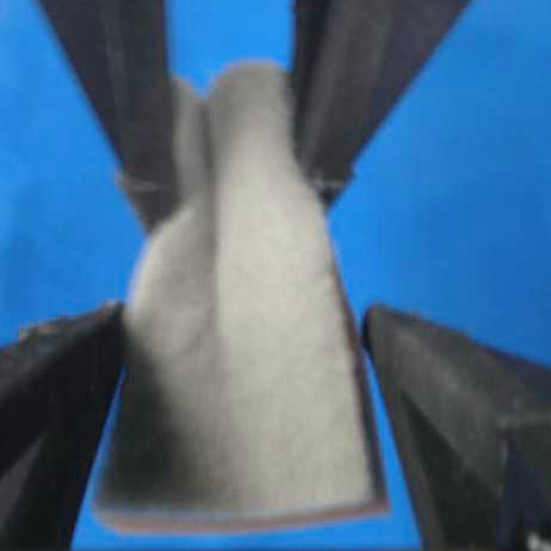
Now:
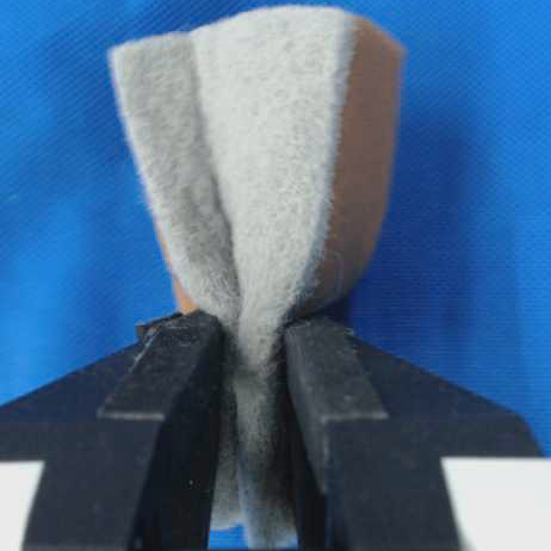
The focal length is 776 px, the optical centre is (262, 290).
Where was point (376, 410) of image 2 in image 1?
on the gripper
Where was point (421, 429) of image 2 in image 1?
on the gripper
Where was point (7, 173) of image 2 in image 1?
out of view
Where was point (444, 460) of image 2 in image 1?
on the gripper
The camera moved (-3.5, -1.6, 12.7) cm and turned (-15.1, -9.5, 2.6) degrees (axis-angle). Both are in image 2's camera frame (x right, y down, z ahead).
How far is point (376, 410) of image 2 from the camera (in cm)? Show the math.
Same point in image 1: it moves with the camera, so can't triangulate
Depth ≈ 8.6 cm
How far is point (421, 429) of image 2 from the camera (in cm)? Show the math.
Same point in image 1: it moves with the camera, so can't triangulate
Depth ≈ 8.2 cm
